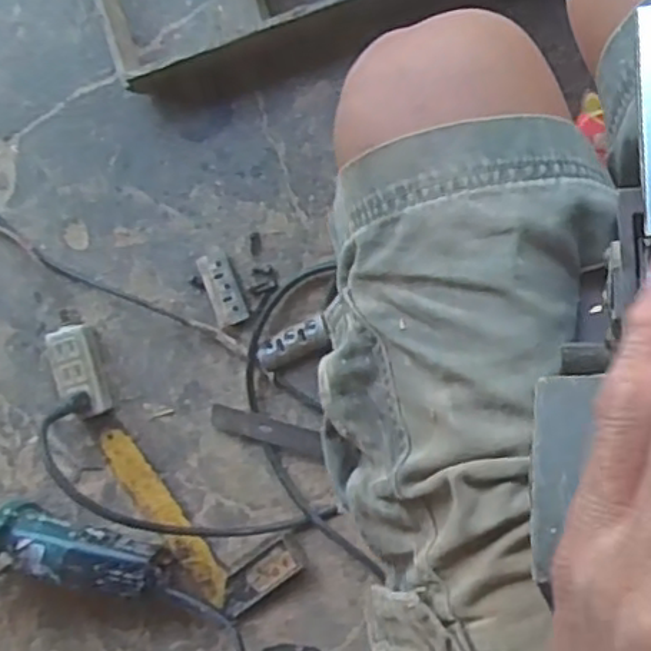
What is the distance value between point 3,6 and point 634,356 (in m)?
0.958

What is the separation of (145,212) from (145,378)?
7.19 inches

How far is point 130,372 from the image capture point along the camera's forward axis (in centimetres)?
95.5

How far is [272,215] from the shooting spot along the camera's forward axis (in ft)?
2.910

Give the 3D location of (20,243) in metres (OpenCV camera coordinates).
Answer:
(-0.336, -0.099, 0.975)

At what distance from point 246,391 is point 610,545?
2.398ft

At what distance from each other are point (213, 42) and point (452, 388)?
604 millimetres

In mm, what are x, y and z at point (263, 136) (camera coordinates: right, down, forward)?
(-64, -206, 874)

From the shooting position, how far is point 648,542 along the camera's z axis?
0.185 meters

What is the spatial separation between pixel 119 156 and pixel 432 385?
673 millimetres

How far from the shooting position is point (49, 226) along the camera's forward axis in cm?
96.8

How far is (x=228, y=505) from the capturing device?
0.949 meters

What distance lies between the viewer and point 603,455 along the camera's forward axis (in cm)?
20.8

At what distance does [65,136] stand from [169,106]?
13.6cm

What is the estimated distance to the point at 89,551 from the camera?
0.950m

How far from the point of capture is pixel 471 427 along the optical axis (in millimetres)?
345

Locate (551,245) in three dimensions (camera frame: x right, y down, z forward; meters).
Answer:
(0.099, -0.035, 0.342)

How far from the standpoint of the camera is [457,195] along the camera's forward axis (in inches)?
13.48
